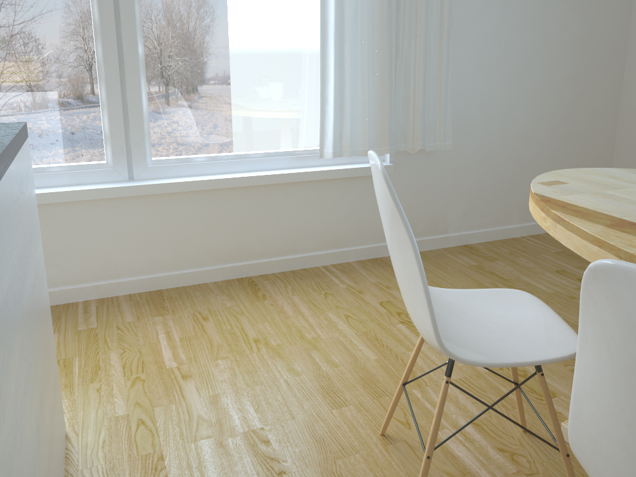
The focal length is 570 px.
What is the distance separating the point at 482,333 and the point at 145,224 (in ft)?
5.94

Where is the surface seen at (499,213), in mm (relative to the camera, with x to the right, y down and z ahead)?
(1133, -159, 3539)

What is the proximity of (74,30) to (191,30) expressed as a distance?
512mm

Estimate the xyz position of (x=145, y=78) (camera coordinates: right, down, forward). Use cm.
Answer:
(-80, -74, 261)

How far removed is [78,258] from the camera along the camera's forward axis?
2658 millimetres

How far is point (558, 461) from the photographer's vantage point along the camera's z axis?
5.46 feet

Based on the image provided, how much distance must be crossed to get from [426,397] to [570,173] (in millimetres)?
907

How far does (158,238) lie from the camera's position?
2.77 meters

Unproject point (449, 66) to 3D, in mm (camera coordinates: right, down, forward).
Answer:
(710, -931, 3029)

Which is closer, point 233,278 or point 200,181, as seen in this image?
point 200,181

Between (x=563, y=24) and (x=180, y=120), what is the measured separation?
2315 mm

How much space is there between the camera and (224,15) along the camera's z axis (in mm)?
2670

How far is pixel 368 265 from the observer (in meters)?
3.15

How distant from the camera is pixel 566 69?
342cm

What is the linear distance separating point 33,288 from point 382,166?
83cm

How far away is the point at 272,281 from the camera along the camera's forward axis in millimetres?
2936

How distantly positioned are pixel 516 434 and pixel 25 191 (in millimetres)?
1539

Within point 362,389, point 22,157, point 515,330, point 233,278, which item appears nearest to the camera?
point 22,157

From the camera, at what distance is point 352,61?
2771 mm

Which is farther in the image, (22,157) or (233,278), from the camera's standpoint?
(233,278)

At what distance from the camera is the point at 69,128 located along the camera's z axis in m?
2.56

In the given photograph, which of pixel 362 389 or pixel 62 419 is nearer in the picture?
pixel 62 419

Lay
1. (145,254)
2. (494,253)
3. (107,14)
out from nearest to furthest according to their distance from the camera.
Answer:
(107,14) < (145,254) < (494,253)
